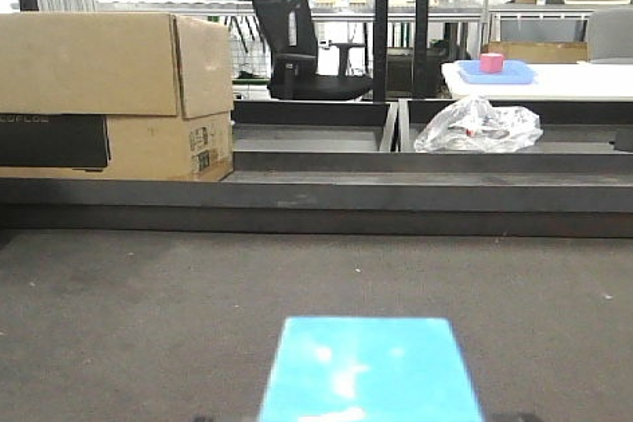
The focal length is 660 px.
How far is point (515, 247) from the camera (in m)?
0.902
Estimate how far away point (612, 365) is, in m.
0.654
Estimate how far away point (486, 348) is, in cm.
68.1
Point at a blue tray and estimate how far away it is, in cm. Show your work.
Position in the image: (515, 71)
Endpoints: (459, 72), (534, 72)
Apparent size = 534 - 459 = 75 px
Real size ≈ 23.0 cm
Distance from the camera = focal length · real size / apparent size = 660 · 23.0 / 75 = 202.4 cm
